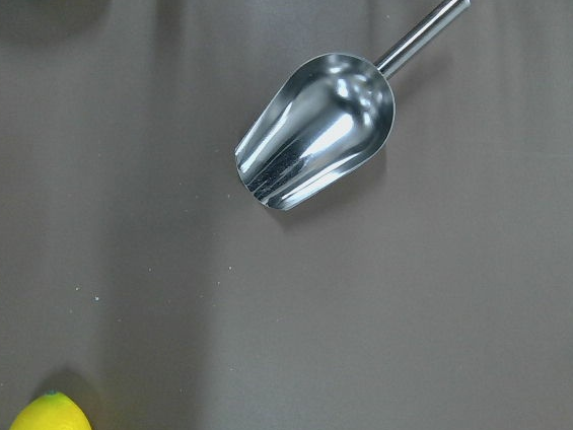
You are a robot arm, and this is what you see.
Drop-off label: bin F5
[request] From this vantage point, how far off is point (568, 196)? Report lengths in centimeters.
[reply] 41.8 cm
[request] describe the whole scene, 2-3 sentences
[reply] A shiny metal scoop lies on a plain grey-brown surface, with its handle pointing to the upper right. Part of a yellow, rounded object with a green spot shows at the bottom left corner. The rest of the surface is mostly empty, apart from a few tiny light specks and some soft shadows.
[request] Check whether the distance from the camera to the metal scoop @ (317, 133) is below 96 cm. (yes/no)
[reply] Yes
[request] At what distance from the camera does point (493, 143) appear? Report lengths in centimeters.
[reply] 42.2 cm
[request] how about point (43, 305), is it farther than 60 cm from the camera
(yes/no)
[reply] No
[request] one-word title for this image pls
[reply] Scoop
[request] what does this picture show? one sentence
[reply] A silver metal scoop rests on a grey-brown surface, with a yellow rounded object partly visible in the bottom left corner.
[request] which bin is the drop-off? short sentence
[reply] The drop-off is bin F5.
